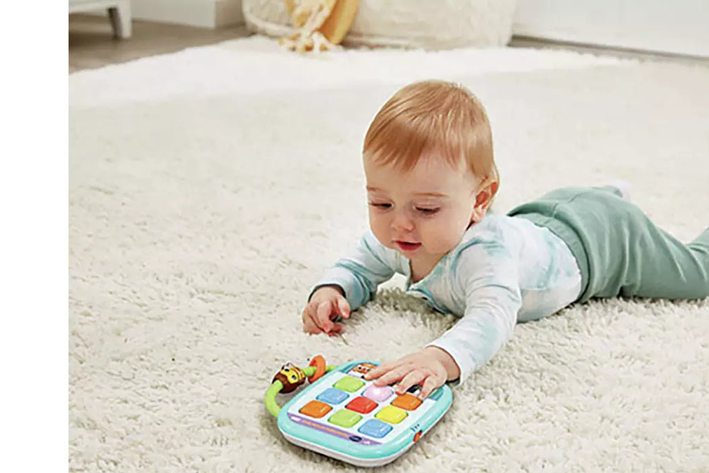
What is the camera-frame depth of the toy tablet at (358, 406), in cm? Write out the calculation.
Edges: (271, 380), (431, 429)
Real span across the view ≈ 15.9 cm
Apparent span = √((431 − 271)² + (429 − 380)²) = 167 px
Focal length ≈ 940 px
Distance = focal length × real span ÷ apparent span = 940 × 15.9 ÷ 167 = 89.5 cm
